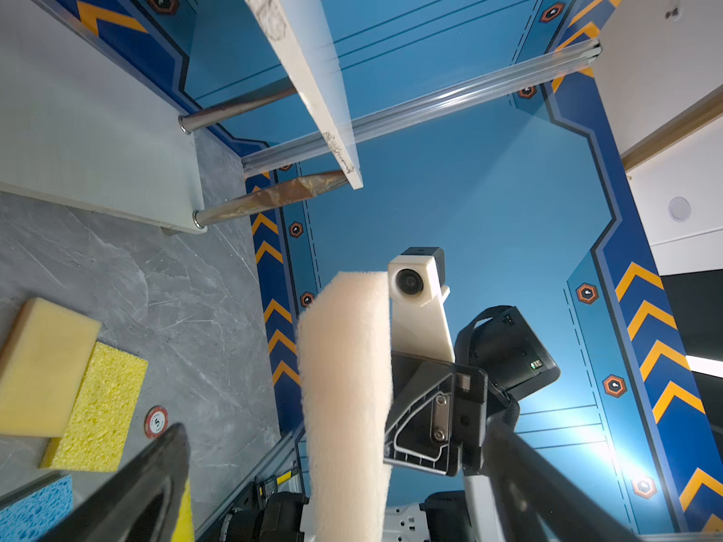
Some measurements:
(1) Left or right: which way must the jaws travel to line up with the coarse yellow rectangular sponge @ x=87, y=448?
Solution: Left.
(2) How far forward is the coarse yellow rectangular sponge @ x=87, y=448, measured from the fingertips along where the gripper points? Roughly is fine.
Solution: About 15 centimetres.
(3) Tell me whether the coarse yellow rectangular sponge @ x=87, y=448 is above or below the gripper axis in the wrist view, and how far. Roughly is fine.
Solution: 23 centimetres down.
